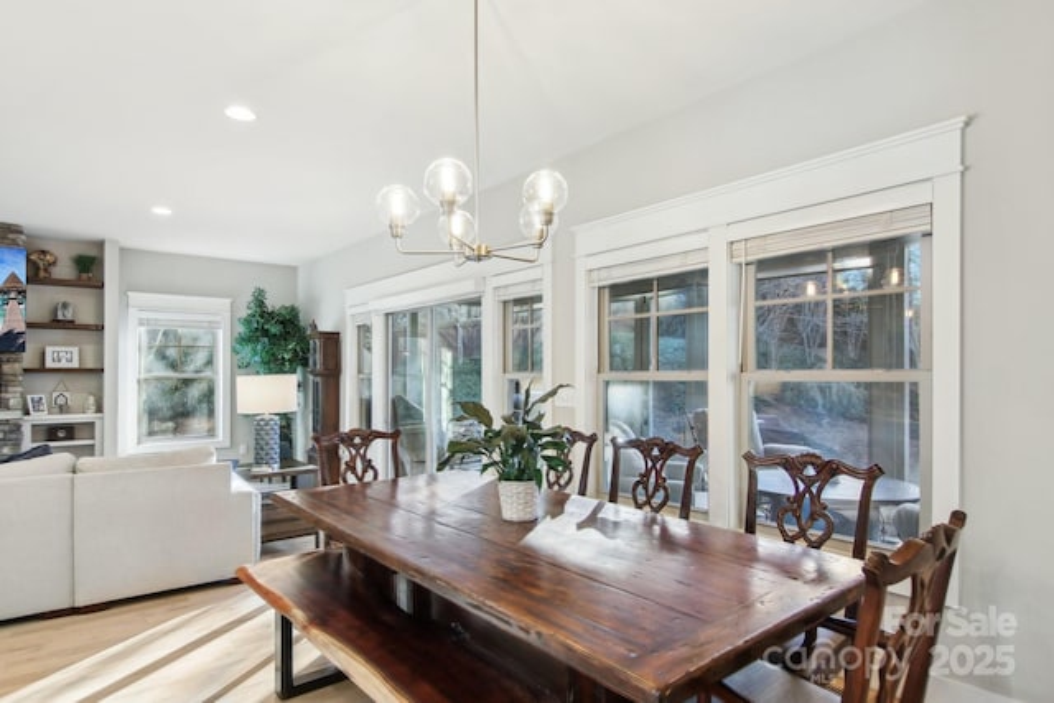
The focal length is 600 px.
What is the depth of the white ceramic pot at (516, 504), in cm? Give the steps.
Endpoints: (499, 501), (540, 501)
Physical size ≈ 15.2 cm
Size in the image = 540 - 499 = 41 px
Depth = focal length * physical size / size in the image = 600 * 15.2 / 41 = 222.4 cm
